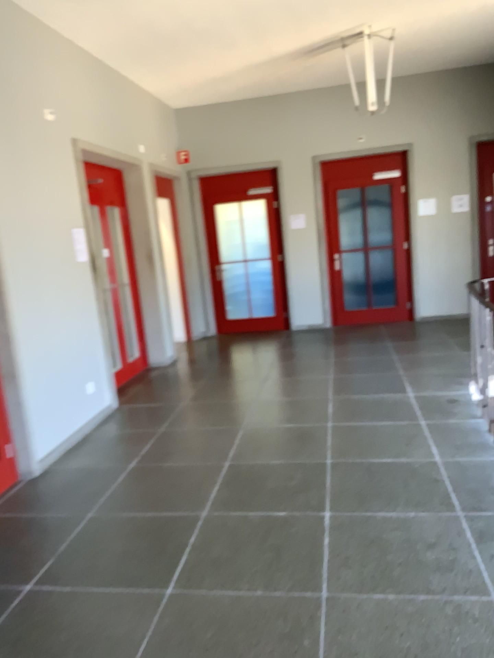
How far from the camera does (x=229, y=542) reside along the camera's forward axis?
2.78 metres

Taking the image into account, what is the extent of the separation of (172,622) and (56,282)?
9.63 feet

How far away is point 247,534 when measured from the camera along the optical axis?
2834 millimetres

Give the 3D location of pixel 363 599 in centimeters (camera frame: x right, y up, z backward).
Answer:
(48, -114, -228)

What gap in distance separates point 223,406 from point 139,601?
2630 millimetres

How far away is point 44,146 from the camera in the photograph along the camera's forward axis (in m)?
4.36

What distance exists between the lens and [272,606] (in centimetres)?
229

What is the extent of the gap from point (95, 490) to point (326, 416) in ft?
6.16

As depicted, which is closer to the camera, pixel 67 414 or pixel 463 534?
pixel 463 534

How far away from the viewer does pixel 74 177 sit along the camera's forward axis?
194 inches

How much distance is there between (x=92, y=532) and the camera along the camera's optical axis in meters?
3.00

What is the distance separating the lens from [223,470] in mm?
3625

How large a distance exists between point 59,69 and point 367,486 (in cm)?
419

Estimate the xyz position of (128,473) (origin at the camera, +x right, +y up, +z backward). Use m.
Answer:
(-0.79, -1.01, -3.71)

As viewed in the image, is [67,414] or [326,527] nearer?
[326,527]

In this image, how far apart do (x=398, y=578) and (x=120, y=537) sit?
1.42 meters

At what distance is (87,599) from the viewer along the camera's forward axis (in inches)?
96.3

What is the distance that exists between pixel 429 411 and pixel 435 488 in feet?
4.13

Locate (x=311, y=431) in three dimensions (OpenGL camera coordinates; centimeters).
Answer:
(49, -82, -415)

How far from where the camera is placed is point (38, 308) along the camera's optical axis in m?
4.14
